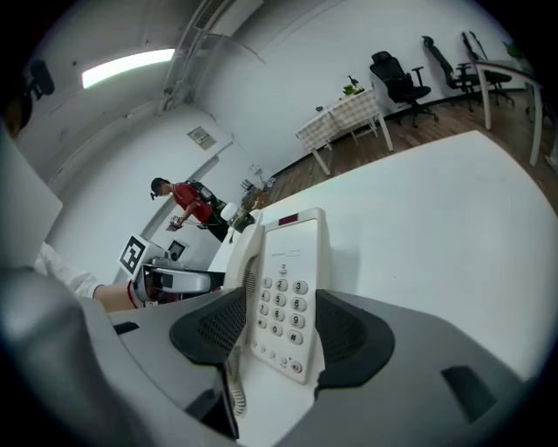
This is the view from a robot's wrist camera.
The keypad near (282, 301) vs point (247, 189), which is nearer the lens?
keypad near (282, 301)
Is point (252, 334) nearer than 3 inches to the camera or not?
no
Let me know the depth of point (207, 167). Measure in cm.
231.8
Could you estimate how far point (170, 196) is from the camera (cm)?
179.4
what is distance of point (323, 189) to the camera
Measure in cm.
30.6
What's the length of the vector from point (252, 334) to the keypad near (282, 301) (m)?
0.079
